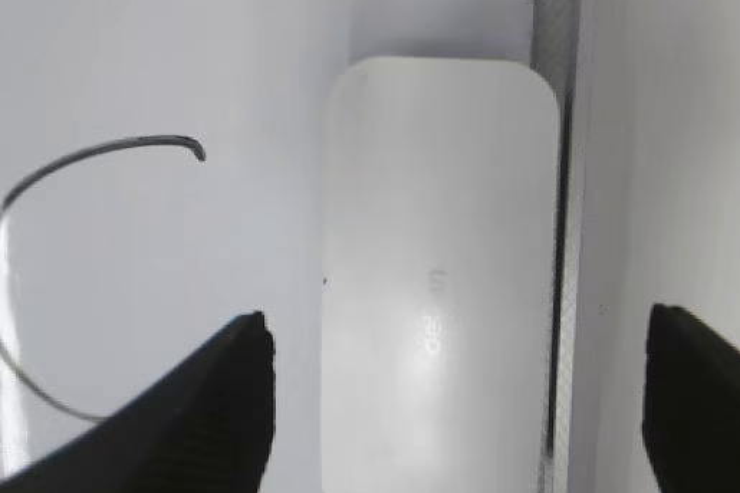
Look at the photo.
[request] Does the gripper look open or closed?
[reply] It looks open.
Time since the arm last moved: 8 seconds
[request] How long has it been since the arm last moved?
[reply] 8 seconds
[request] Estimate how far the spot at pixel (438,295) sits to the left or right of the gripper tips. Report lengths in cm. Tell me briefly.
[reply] Probably 0.4 centimetres to the left.
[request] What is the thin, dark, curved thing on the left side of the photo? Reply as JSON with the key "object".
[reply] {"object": "cable or wire"}
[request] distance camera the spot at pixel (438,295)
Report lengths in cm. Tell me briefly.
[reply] I'd estimate 20.6 centimetres.
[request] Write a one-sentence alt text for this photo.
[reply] A pale, rounded rectangular object lies on a light surface between two dark gripper fingers.
